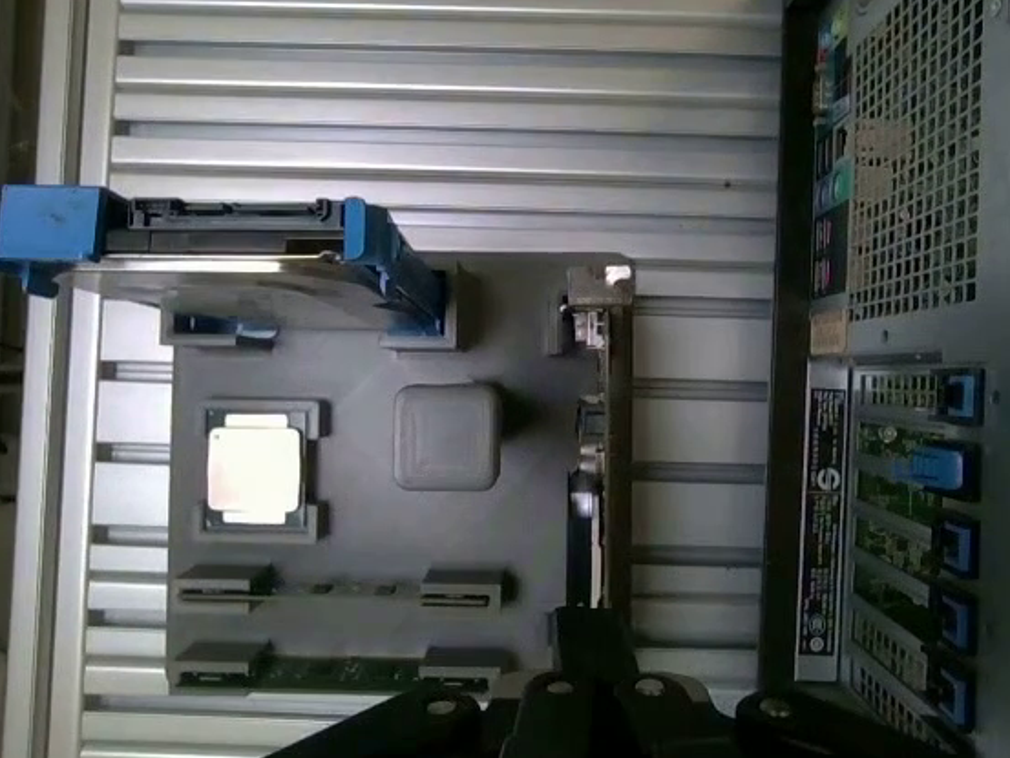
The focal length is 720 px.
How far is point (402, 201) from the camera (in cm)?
34.8
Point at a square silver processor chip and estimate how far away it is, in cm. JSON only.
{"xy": [254, 463], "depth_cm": 32.1}
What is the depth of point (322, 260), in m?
0.19
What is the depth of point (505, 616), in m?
0.33
